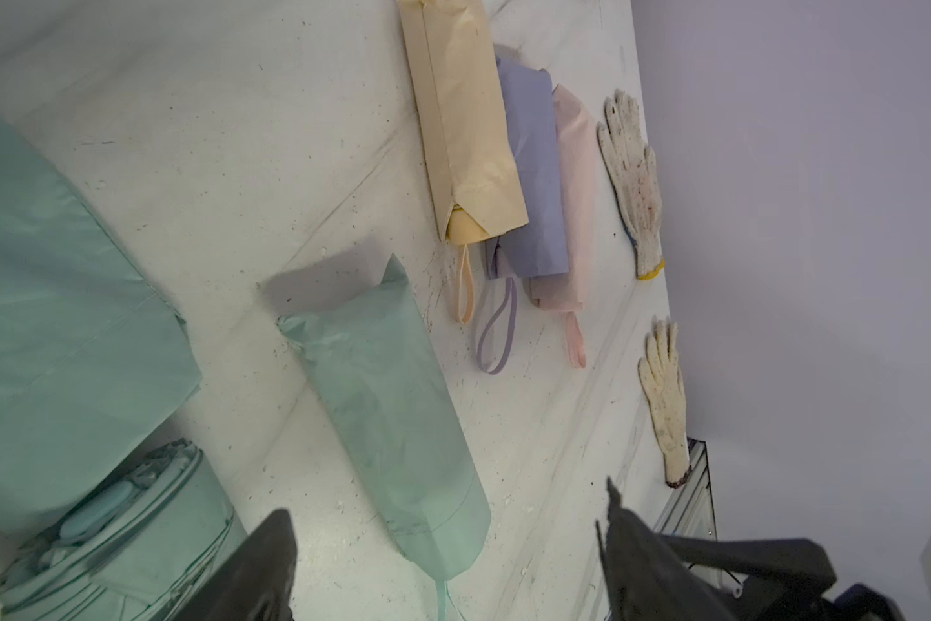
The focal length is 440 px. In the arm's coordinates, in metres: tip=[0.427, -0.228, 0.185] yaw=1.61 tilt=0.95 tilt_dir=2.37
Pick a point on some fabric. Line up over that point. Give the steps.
Fabric: at (92, 593)
Where the gripper would land: (218, 433)
Error right in the image ≈ -0.048 m
Error up in the image ≈ -0.038 m
Image right, in the arm's axes = (cos(yaw), sin(yaw)) = (cos(1.61), sin(1.61)) = (-0.039, 0.999)
Image up, in the arm's axes = (-sin(yaw), cos(yaw)) = (-0.999, -0.039)
Move = error right × image right + error up × image up = -0.048 × (-0.039, 0.999) + (-0.038) × (-0.999, -0.039) = (0.040, -0.046) m
New position = tip + move = (0.427, -0.228) + (0.040, -0.046) = (0.467, -0.274) m
Length of the move = √(0.040² + (-0.046)²) = 0.061 m
Lined up before moving (within 0.02 m)? 0.061 ≥ 0.02, so no
